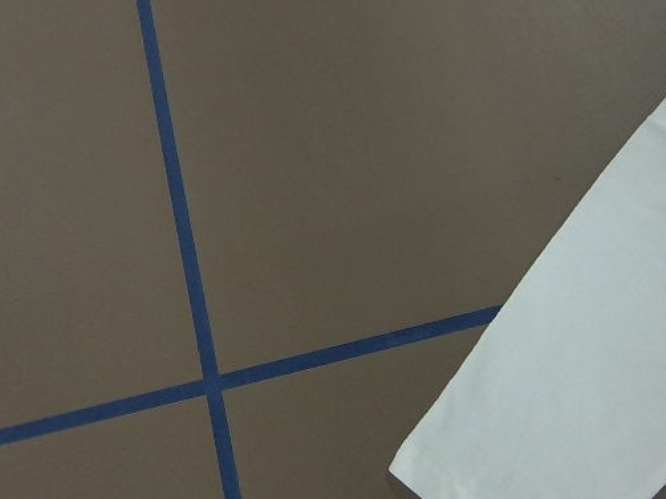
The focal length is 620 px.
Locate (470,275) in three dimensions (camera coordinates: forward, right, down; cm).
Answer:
(41.0, 9.2, 1.7)

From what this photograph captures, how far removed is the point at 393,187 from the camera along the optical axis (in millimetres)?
426

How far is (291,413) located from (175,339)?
0.295 ft

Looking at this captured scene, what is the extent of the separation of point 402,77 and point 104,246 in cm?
24.0

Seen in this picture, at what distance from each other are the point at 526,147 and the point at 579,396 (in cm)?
17.0

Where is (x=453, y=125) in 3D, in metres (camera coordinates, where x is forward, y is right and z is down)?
(0.435, 0.085, -0.088)

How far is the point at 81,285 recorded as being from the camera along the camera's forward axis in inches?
16.50

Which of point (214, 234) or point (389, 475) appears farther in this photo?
point (214, 234)

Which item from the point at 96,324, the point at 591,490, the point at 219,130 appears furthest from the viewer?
the point at 219,130

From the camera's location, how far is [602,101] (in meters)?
0.435

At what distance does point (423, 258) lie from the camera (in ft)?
1.358

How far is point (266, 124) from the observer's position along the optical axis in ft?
1.445

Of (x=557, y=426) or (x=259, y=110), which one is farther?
(x=259, y=110)

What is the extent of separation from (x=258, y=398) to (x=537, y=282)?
198 mm

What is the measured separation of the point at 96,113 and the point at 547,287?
33.8 cm

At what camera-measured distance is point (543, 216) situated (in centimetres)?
41.8

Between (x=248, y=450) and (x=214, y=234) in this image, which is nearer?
(x=248, y=450)

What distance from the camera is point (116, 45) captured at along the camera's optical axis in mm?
460

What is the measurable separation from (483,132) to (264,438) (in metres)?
0.254

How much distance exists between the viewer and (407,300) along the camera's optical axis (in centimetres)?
40.8

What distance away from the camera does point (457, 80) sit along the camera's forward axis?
1.451 feet

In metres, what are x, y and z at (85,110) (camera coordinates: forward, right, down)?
(0.449, -0.178, -0.100)

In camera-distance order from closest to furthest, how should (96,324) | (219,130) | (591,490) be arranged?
(591,490) → (96,324) → (219,130)
